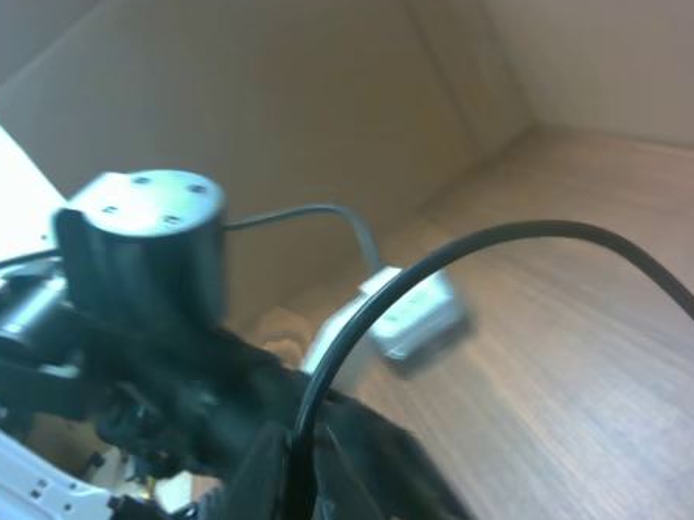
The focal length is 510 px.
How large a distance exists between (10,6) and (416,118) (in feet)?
2.297

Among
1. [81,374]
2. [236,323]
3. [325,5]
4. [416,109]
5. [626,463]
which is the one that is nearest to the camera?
[81,374]

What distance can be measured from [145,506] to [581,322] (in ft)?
1.533

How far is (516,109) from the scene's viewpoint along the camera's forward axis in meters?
0.936

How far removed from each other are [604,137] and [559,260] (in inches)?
10.99

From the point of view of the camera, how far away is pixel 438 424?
0.536 meters

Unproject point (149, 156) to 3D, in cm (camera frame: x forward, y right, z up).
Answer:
(85.1, -34.5, 18.2)

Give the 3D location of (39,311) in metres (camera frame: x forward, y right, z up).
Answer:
(0.236, -0.153, -0.025)

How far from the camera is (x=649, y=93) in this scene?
671mm

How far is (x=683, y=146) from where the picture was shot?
67.5 centimetres

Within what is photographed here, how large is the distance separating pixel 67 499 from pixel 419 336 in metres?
0.362

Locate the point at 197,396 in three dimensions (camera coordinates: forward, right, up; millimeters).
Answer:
(219, -67, -61)

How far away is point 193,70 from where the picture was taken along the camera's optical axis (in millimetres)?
821

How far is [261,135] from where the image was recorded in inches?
34.25

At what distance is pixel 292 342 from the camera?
0.834 m

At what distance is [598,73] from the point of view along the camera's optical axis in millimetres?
728

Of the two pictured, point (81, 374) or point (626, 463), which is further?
point (626, 463)

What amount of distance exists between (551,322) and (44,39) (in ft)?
2.824

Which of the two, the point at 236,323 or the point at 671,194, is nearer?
the point at 671,194

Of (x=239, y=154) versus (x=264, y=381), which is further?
(x=239, y=154)

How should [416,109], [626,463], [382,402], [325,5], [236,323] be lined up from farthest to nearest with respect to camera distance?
1. [236,323]
2. [416,109]
3. [325,5]
4. [382,402]
5. [626,463]

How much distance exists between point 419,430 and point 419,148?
54.5 centimetres

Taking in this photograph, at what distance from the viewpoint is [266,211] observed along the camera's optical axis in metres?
0.912
